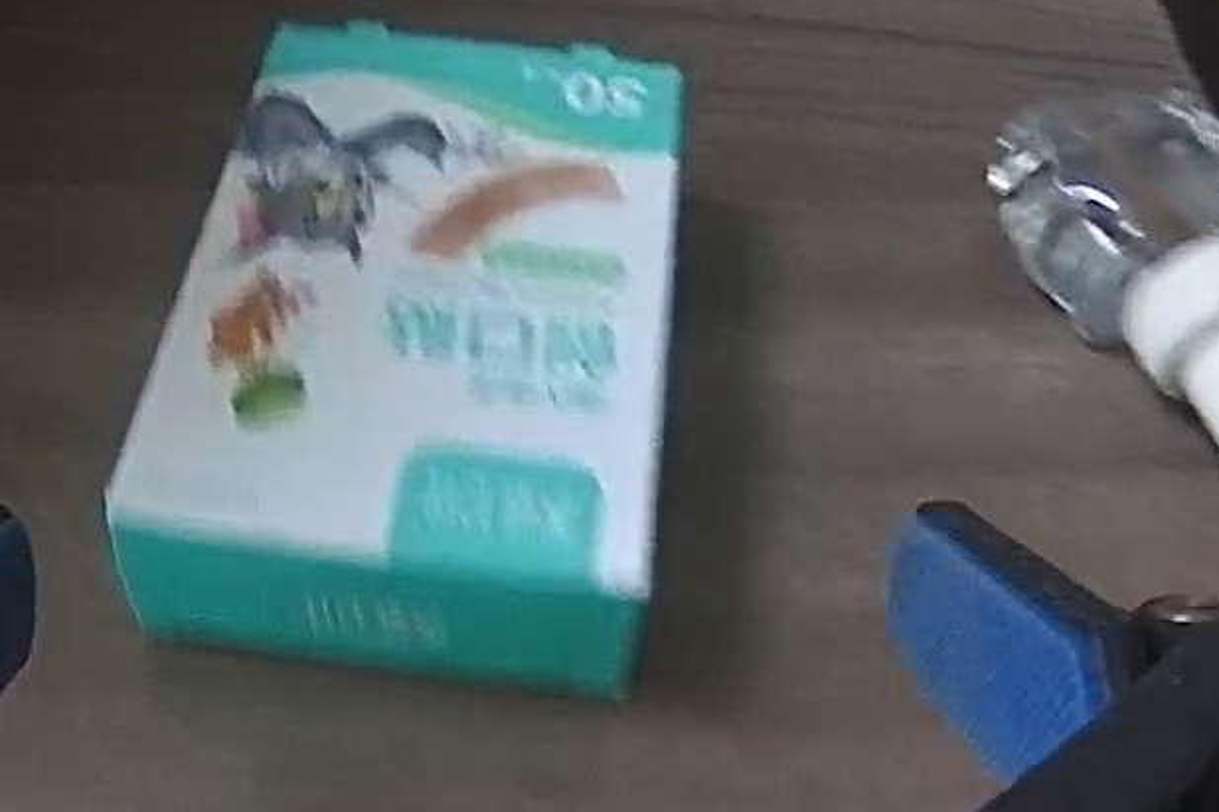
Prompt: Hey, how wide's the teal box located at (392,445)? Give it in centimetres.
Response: Probably around 6.9 centimetres.

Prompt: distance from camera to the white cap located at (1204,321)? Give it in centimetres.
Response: The camera is 21.6 centimetres from the white cap located at (1204,321).

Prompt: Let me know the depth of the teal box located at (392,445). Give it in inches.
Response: 7.5 inches, roughly.

